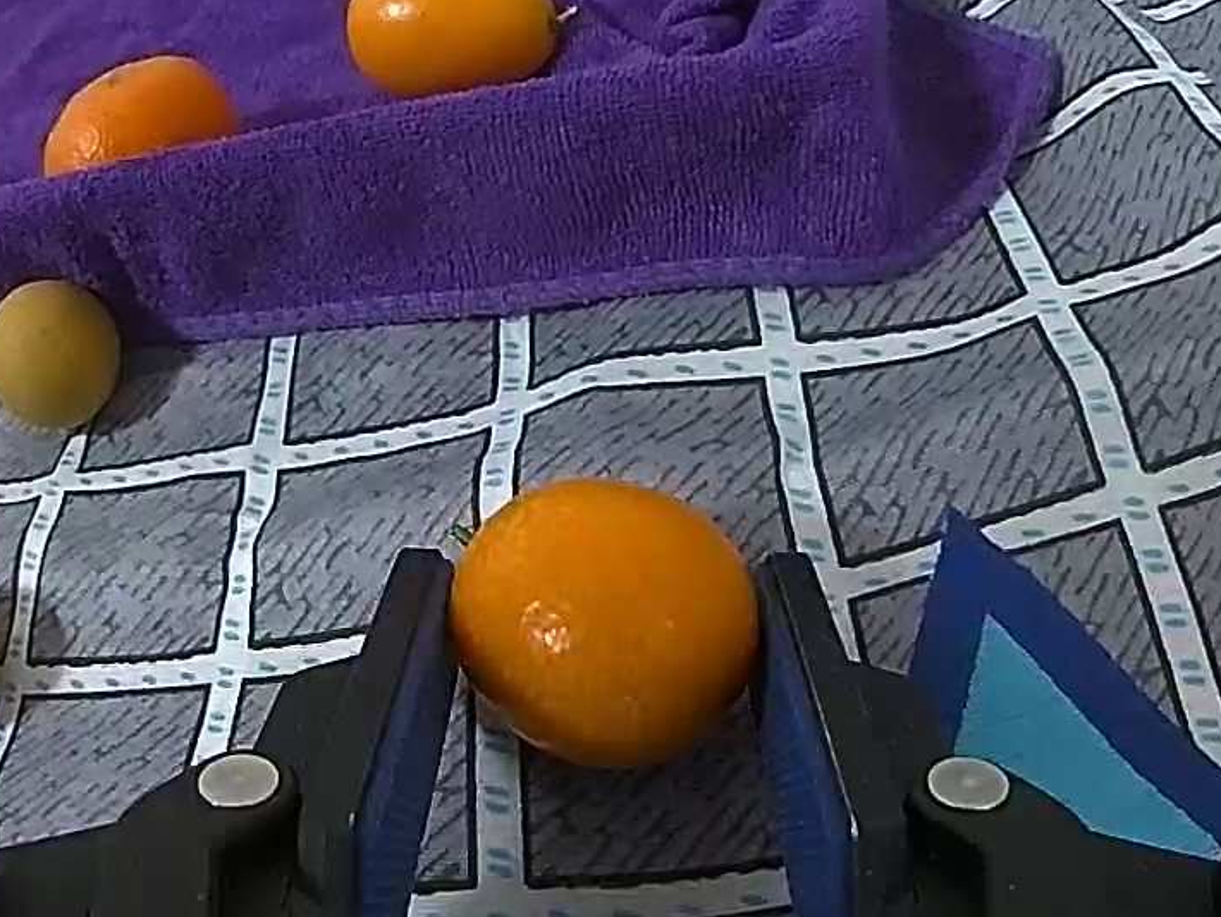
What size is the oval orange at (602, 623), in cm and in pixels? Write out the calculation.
True size ≈ 3.2 cm
Opposite edges: (451, 623), (759, 623)
Apparent size = 759 − 451 = 308 px
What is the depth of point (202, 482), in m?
0.16
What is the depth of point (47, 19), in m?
0.30
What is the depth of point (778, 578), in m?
0.11
